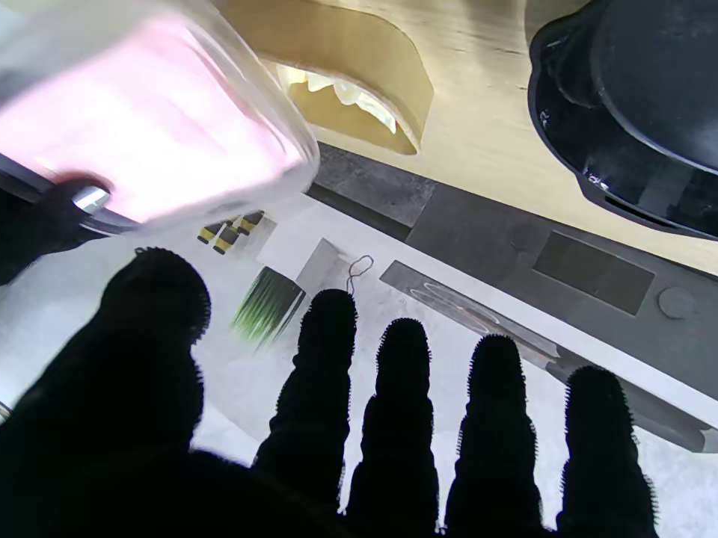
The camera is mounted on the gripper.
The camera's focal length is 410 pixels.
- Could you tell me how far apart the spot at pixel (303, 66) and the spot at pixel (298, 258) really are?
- About 0.374 metres.
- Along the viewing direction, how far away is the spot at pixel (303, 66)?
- About 0.238 metres.
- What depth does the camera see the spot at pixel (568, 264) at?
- About 0.478 metres.
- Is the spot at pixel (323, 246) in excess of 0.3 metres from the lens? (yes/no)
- Yes.
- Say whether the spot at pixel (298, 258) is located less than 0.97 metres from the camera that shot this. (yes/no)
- Yes.
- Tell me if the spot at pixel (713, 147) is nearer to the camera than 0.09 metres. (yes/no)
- No.
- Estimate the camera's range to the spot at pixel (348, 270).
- About 0.566 metres.
